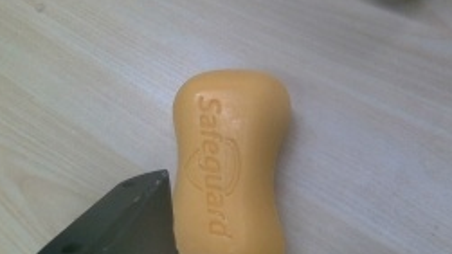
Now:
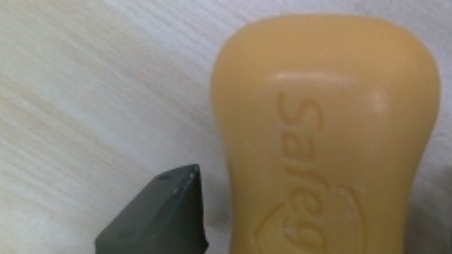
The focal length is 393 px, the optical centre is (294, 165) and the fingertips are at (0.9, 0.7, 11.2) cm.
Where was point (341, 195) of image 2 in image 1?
[227, 142]
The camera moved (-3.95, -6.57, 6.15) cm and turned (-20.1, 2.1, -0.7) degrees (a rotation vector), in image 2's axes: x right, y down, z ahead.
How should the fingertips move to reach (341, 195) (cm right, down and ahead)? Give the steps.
Same point in image 1: (227, 142)
Lens distortion: small
Without the rotation = (227, 142) rotated by (20.1, -2.1, 0.7) degrees = (206, -7)
Disparity in y = -7 - 195 = -202 px
Pixels from centre = -7 - 165 = -172 px
Depth = (focal length × move down - pixels from centre × move ahead) / disparity = (393 × (-6.57) - (-172) × 6.15) / (-202) = (-2582.01 - (-1057.8)) / (-202) = -1524.21 / (-202) = 7.5 cm
Right of the camera = (x - centre x) × depth / focal length = (341 - 294) × 7.5 / 393 = 0.9 cm
Down from the camera = (y - centre y) × depth / focal length = (195 - 165) × 7.5 / 393 = 0.6 cm
From the fingertips = (right, down, depth) - fingertips = (0.9, 0.6, 7.5) - (0.9, 0.7, 11.2) = (0.0, -0.1, -3.7) cm
Is that point where the fingertips would close? maybe
